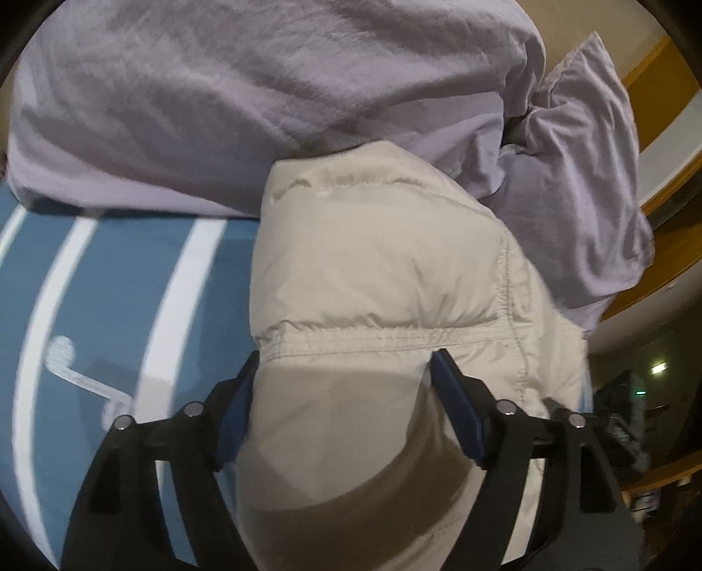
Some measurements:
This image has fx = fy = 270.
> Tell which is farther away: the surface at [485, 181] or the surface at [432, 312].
The surface at [485, 181], it's more distant.
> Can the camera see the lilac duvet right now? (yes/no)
Yes
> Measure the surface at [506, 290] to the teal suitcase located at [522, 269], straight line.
I don't see any teal suitcase in this image.
